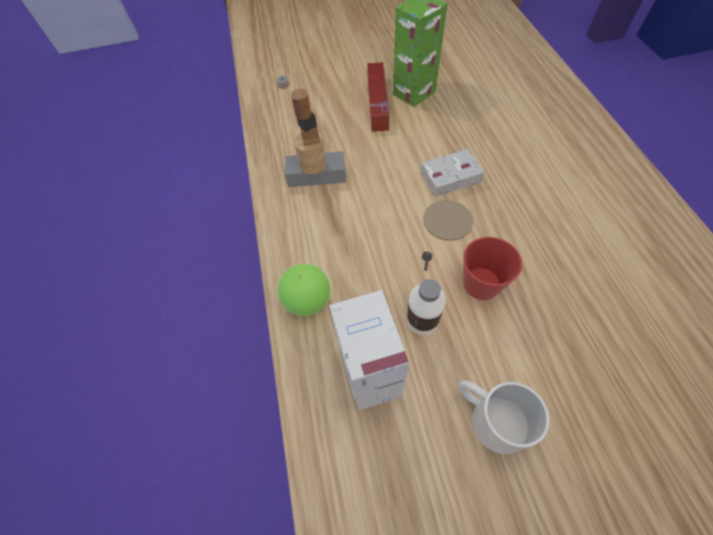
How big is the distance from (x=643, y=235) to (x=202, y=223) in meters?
1.594

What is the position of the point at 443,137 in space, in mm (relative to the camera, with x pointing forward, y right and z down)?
(857, 185, -278)

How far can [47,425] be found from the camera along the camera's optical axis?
1.349m

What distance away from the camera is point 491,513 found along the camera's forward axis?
0.508m

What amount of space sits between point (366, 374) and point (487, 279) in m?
0.328

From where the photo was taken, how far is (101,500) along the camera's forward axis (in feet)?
4.023

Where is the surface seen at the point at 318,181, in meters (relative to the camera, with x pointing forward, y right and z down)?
(0.797, -0.076, -0.172)

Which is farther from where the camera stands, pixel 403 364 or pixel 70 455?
pixel 70 455

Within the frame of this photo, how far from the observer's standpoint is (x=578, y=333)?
24.50 inches

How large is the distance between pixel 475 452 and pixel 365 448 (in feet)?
0.492

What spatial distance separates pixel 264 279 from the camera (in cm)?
70.0

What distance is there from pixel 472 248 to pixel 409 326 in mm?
159

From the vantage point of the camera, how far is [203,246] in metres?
1.699

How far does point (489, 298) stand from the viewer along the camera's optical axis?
65.1cm

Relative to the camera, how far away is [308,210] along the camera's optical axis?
30.43 inches

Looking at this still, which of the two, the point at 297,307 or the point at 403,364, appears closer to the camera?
the point at 403,364

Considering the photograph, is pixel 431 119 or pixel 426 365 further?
pixel 431 119
